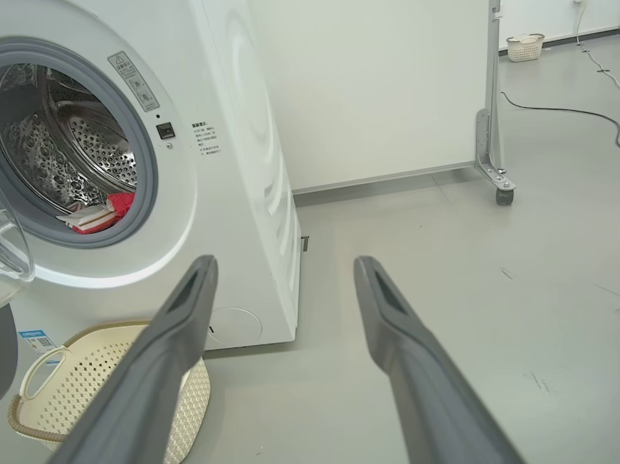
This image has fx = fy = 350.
Camera-to-spot at pixel x=583, y=135 range in centimeters? Just the number. -> 130.6
What's the camera's distance to the spot at pixel x=438, y=87 in centimeters? Just the number. -> 98.2
Tell me how far into the scene the spot at pixel x=123, y=282 sits, measured from the camera. Measure in centimeters. Just the number. -> 58.5
Between the spot at pixel x=438, y=87 and the spot at pixel x=123, y=282, what's the distance in centimeters? Just the number. -> 90.7
What's the camera depth reading for the spot at pixel x=529, y=272 in centimeters? Just the number. -> 79.0
What depth does the camera see the spot at pixel x=434, y=86 at in centimeters? Just the number. -> 98.1
